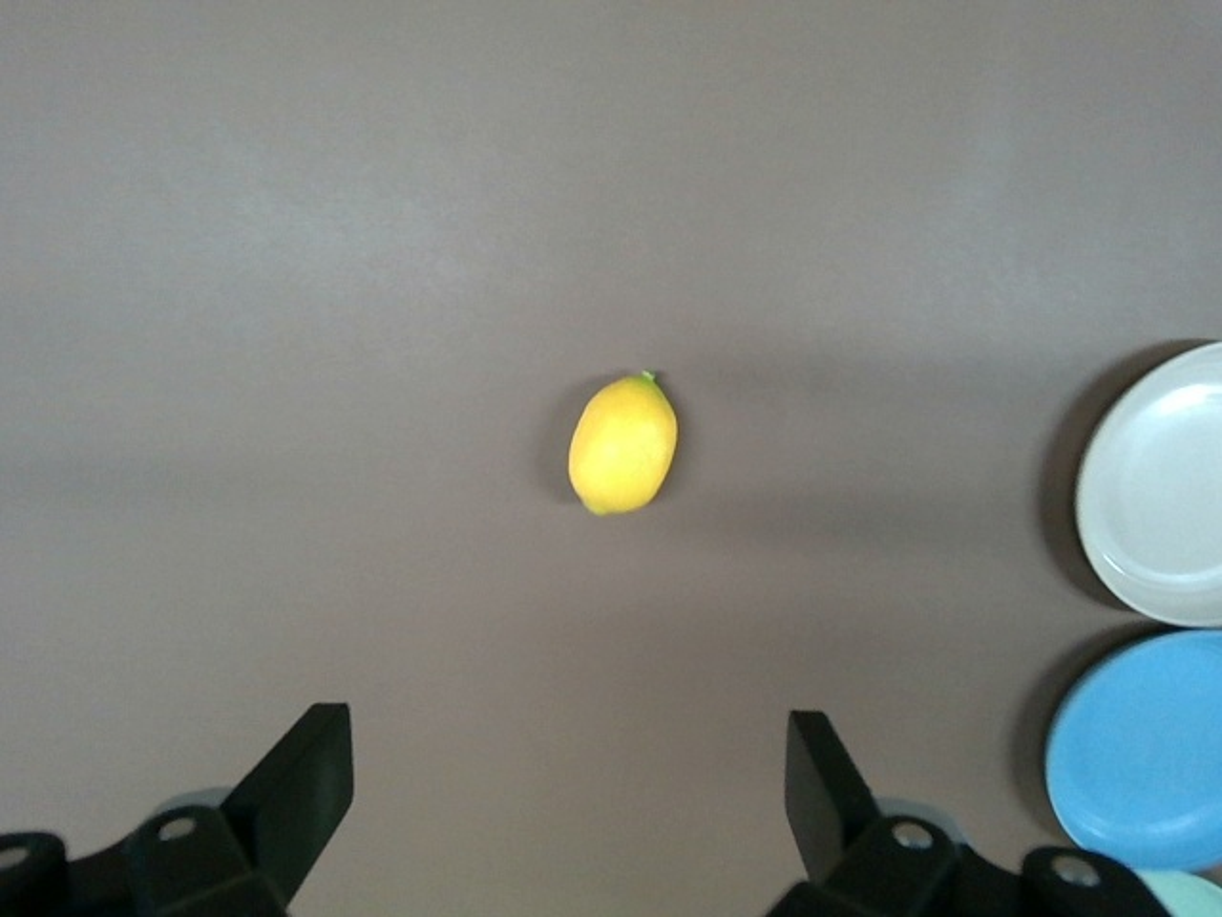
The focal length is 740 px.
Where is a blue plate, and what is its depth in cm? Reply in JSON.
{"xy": [1144, 751], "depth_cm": 55.2}
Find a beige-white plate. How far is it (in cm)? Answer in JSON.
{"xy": [1159, 486], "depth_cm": 50.4}
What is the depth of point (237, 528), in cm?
50.3
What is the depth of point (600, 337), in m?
0.485
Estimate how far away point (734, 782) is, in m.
0.555
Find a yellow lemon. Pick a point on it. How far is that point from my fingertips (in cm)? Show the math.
Where the fingertips would meet: pixel (570, 746), depth ≈ 16.4 cm
Yellow lemon: pixel (625, 446), depth ≈ 43.8 cm
Forward = object depth - fingertip depth = 43.8 - 16.4 = 27.4 cm
Right of the fingertips ≈ 1.5 cm
Down from the fingertips ≈ -7.4 cm
Total distance = √(forward² + right² + down²) = √(27.4² + 1.5² + (-7.4)²) = 28.4 cm
